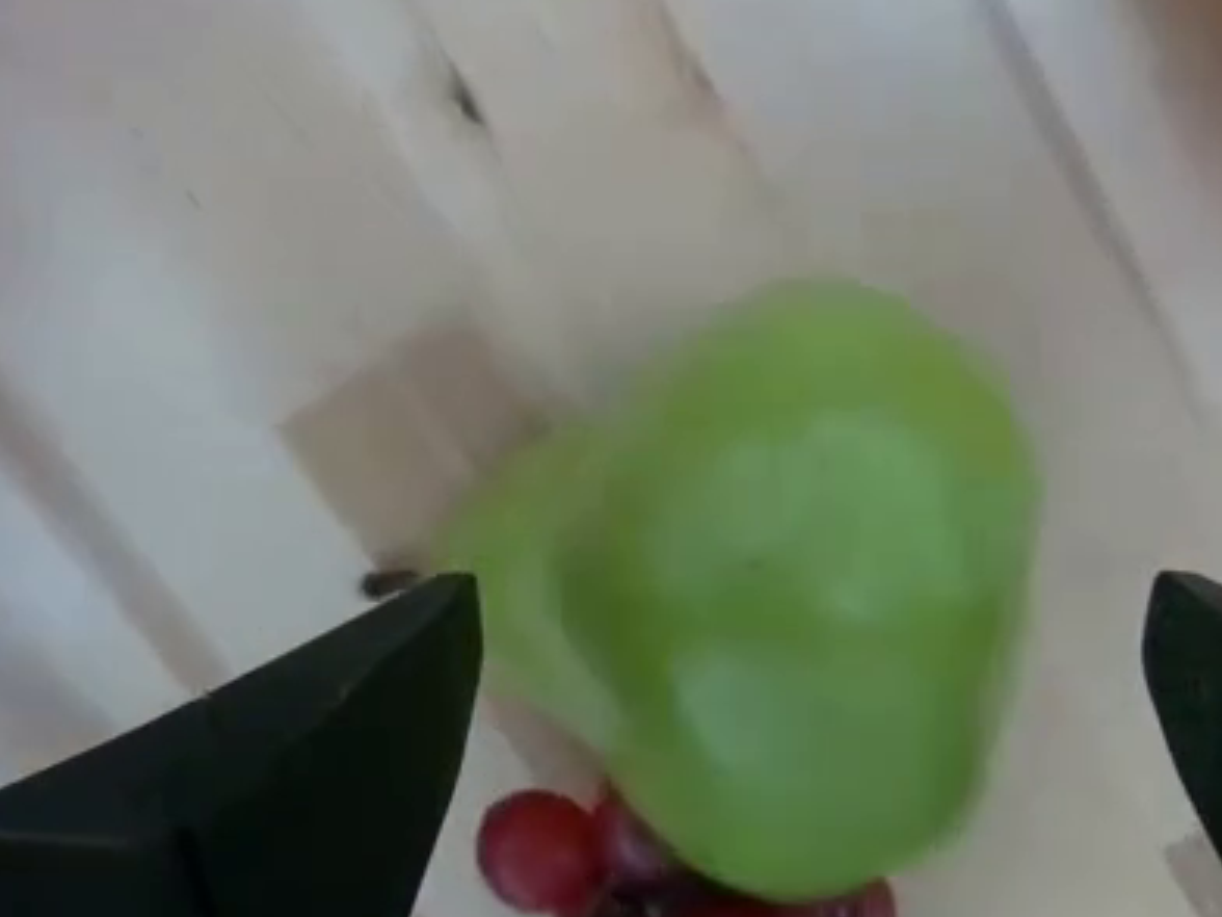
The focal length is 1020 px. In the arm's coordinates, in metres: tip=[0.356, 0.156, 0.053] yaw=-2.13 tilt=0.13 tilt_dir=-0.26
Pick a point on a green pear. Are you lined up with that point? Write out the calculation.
Green pear: pixel (759, 612)
Spot straight below the gripper: (813, 616)
Gap right in the image ≈ -0.006 m
Gap up in the image ≈ 0.001 m
Image right, in the arm's axes = (cos(yaw), sin(yaw)) = (cos(-2.13), sin(-2.13)) = (-0.531, -0.848)
Image up, in the arm's axes = (-sin(yaw), cos(yaw)) = (0.848, -0.531)
Move = gap right × image right + gap up × image up = -0.006 × (-0.531, -0.848) + 0.001 × (0.848, -0.531) = (0.004, 0.005) m
Goal = tip + move = (0.356, 0.156) + (0.004, 0.005) = (0.360, 0.161) m
Distance to move = √(0.004² + 0.005²) = 0.006 m
Lined up (within 0.02 m)? 0.006 < 0.02, so yes
